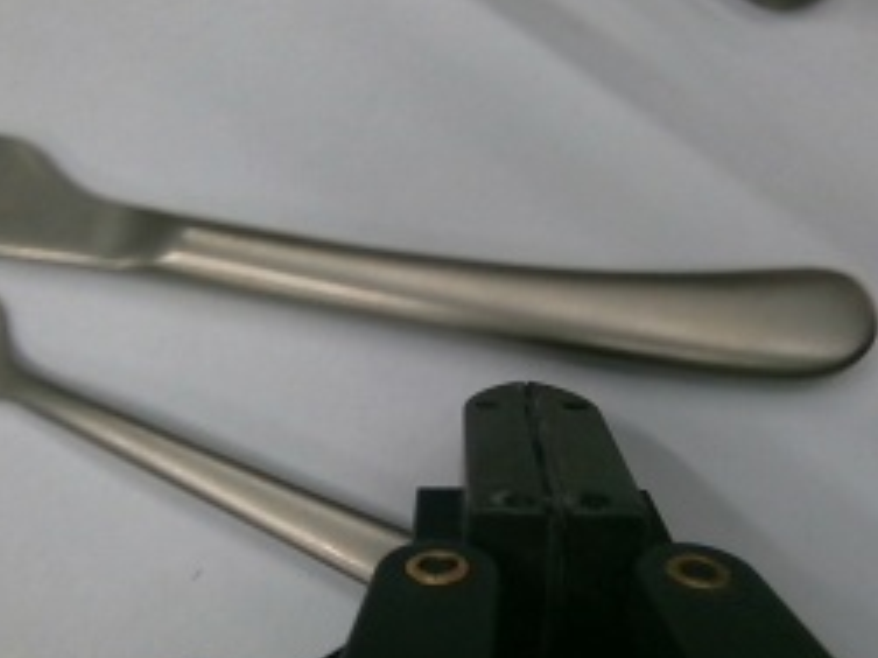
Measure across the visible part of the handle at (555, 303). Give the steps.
Real span ≈ 10.5 cm
Edge pixels: (196, 277), (876, 328)
Apparent span = √((876 − 196)² + (328 − 277)²) = 682 px
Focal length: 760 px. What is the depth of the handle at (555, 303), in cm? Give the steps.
Depth = focal length × real span ÷ apparent span = 760 × 10.5 ÷ 682 = 11.7 cm
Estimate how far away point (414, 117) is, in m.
0.13
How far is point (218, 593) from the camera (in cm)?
10.8
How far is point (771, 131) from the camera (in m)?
0.13
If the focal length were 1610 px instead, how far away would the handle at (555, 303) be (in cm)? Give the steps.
Depth = focal length × real span ÷ apparent span = 1610 × 10.5 ÷ 682 = 24.8 cm
